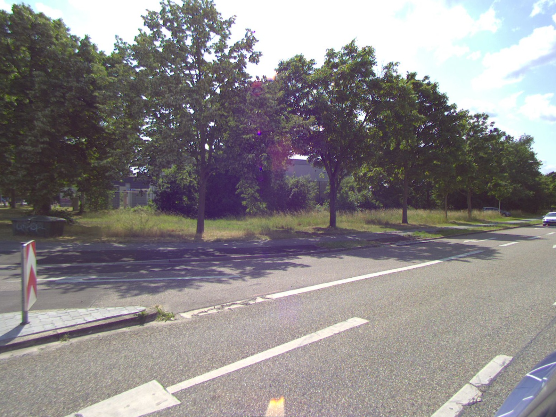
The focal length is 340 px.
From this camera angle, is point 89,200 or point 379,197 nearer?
point 89,200

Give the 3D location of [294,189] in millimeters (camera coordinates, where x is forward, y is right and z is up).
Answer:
(42986, 2056, 2260)

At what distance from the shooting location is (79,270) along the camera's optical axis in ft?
27.2

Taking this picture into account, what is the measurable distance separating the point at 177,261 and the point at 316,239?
7.97 metres

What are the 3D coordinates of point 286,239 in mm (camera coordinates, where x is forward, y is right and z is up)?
(15808, 371, -1384)

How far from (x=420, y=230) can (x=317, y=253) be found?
13.8 meters

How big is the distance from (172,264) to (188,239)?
15.4ft

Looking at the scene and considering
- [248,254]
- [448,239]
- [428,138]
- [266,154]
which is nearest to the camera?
[248,254]

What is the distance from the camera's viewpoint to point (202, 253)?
438 inches

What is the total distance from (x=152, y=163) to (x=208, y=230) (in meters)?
5.82

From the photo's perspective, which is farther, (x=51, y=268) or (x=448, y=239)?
(x=448, y=239)

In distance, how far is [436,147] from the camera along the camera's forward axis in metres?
28.2

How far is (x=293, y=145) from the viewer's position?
1851cm

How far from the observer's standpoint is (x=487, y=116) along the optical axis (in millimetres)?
43285

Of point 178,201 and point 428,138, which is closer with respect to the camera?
point 428,138

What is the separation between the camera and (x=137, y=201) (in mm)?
45723

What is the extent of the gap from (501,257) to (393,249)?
3.57 meters

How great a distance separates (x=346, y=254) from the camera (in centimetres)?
1237

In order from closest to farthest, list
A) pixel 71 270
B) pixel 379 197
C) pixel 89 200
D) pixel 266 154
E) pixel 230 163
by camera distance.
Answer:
pixel 71 270
pixel 230 163
pixel 266 154
pixel 89 200
pixel 379 197

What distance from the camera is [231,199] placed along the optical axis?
34.3 m

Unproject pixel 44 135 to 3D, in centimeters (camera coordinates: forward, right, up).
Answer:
(1509, -1060, 317)

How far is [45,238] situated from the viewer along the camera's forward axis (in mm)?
12956

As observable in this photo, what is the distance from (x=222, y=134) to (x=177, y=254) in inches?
307
